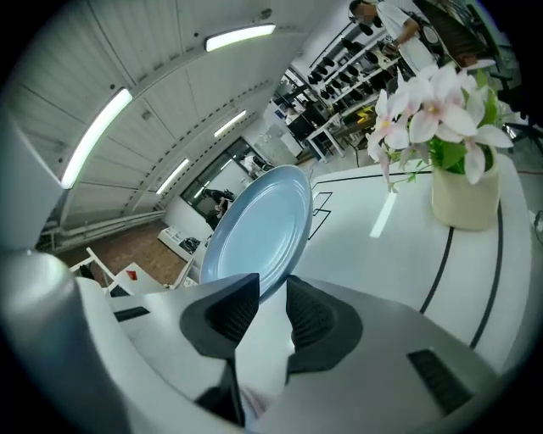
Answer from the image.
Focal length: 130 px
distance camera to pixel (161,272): 229 centimeters
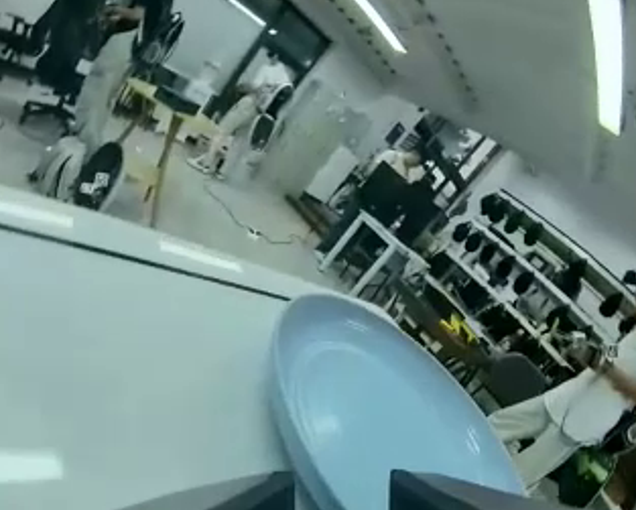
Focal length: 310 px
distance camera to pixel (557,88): 236 centimeters
